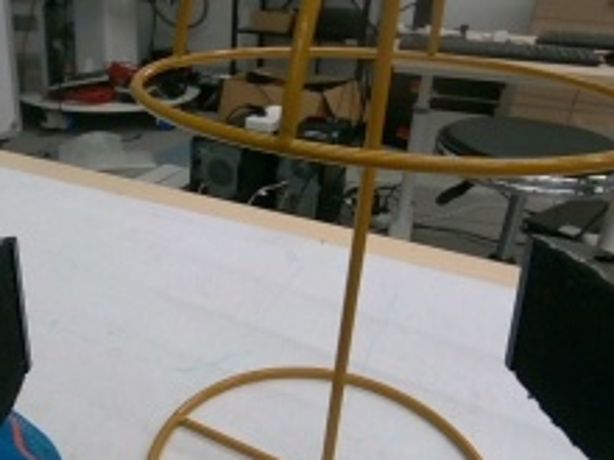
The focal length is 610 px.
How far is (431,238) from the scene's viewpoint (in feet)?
6.99

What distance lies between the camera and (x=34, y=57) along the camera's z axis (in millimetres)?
2916

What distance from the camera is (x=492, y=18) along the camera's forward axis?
10.013 ft

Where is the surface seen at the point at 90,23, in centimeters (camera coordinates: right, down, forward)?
(-111.6, -107.0, 301.3)

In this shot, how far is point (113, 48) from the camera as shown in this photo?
10.073 ft

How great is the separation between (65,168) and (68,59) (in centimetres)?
273.9

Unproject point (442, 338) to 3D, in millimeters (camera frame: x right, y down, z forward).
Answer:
(82, 68, 398)

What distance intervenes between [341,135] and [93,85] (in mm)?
1582

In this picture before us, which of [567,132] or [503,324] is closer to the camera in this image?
[503,324]

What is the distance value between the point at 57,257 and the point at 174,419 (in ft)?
0.67

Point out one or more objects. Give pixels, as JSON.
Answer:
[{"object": "hat stand", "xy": [347, 330]}]

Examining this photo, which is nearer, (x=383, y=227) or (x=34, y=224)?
(x=34, y=224)

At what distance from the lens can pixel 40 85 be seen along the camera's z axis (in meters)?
2.96

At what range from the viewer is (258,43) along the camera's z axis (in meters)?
3.55

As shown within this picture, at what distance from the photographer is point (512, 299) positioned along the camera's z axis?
0.45m

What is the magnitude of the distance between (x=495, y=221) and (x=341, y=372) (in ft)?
7.14

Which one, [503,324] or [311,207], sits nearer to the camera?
[503,324]

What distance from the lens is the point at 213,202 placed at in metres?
0.59
